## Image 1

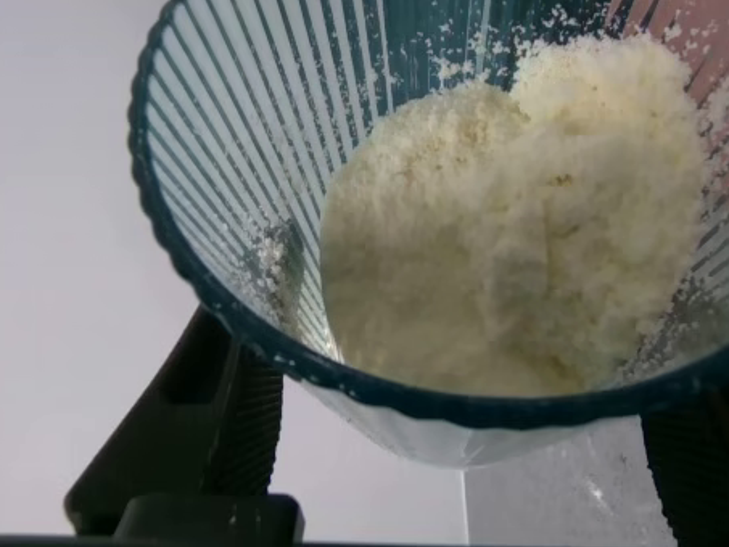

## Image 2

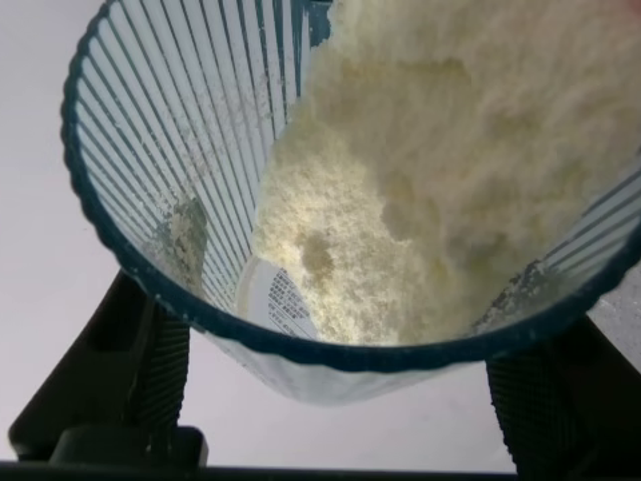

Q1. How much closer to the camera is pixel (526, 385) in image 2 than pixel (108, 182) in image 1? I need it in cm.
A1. 45.2 cm.

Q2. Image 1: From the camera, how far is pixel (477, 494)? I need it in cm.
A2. 72.6 cm.

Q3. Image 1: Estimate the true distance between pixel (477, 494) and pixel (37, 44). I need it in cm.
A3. 73.5 cm.

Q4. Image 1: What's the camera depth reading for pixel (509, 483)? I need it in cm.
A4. 57.5 cm.

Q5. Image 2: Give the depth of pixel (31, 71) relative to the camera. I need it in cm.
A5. 30.5 cm.

